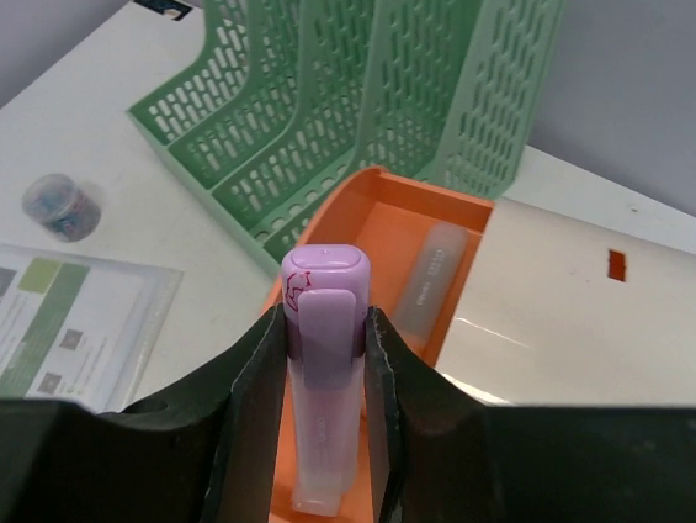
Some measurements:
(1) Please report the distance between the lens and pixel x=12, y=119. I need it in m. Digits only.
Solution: 0.666
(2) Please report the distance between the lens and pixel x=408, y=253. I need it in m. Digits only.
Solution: 0.281
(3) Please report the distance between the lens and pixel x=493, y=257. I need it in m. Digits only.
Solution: 0.202
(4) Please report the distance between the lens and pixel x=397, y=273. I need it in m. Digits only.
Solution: 0.277
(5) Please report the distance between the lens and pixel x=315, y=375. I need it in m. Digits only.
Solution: 0.146
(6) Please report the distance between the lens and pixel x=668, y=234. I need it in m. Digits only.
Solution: 0.458
